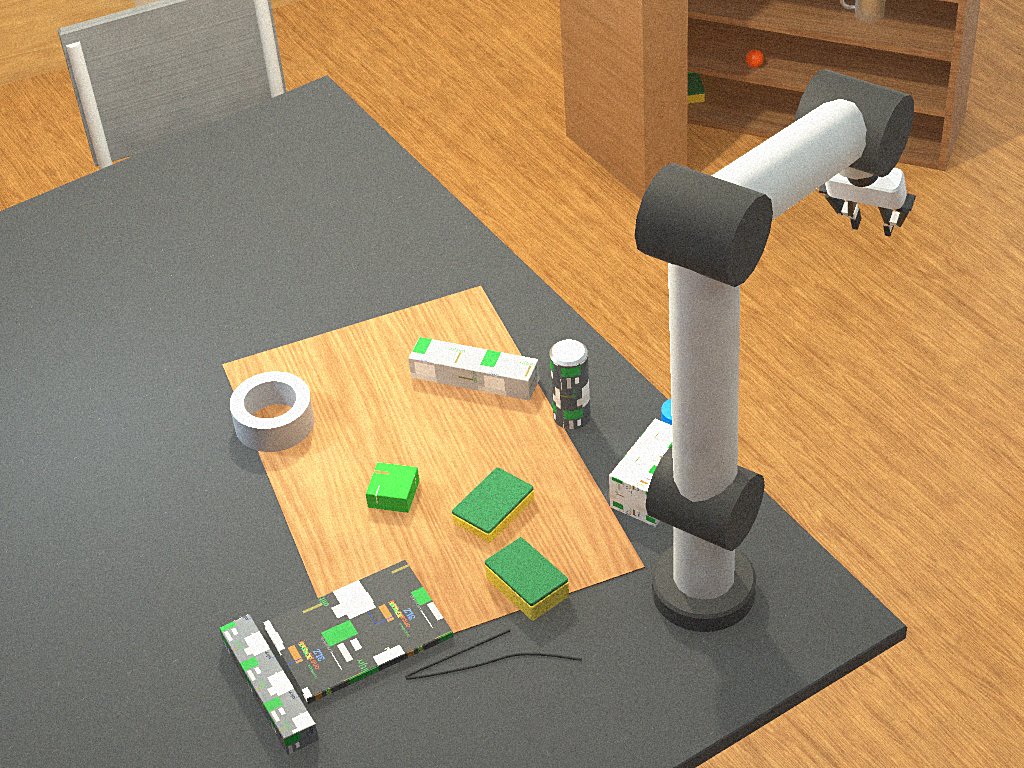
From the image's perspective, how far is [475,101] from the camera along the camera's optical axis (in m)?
4.81

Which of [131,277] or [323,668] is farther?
[131,277]

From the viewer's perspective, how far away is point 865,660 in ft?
7.82

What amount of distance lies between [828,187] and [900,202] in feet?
0.31

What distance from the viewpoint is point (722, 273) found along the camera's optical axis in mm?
1957

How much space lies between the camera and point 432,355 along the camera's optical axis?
2741 mm

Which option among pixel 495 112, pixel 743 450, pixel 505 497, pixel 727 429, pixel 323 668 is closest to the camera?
pixel 727 429

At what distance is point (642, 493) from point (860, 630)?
0.34 m

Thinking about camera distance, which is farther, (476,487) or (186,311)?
(186,311)

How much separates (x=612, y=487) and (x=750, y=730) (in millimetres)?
395

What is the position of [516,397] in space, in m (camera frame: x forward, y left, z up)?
(2.723, -0.007, -0.020)

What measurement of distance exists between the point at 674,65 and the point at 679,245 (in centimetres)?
236.4

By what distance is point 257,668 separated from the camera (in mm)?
2363

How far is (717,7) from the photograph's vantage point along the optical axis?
14.637 feet

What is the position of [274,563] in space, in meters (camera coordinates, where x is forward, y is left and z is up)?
(2.532, 0.321, -0.242)

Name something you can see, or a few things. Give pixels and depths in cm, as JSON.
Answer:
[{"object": "book", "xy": [357, 631], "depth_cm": 242.4}]

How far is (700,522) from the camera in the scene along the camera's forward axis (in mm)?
2274

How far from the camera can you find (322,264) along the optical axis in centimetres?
296.8
